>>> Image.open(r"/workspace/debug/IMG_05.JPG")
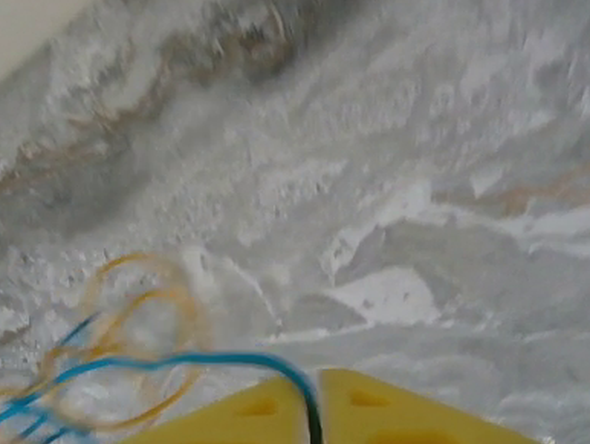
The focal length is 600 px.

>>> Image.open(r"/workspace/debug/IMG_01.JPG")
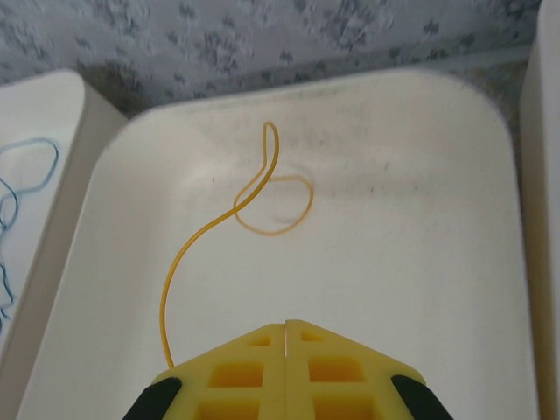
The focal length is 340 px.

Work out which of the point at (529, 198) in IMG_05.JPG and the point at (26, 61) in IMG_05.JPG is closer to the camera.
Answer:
the point at (529, 198) in IMG_05.JPG
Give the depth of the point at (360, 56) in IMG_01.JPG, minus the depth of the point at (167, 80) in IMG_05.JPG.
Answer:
0.069 m
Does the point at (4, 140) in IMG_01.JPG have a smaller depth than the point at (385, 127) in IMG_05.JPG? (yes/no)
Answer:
no
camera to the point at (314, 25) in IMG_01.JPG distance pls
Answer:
0.260 m
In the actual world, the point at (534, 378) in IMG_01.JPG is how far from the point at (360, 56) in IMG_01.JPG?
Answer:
0.251 m
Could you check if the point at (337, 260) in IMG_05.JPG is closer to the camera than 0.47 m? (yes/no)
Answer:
yes
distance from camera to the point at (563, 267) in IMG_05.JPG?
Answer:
0.185 m
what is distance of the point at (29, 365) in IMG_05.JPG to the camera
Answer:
0.244 m
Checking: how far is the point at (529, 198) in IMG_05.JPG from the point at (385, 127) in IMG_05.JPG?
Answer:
0.050 m
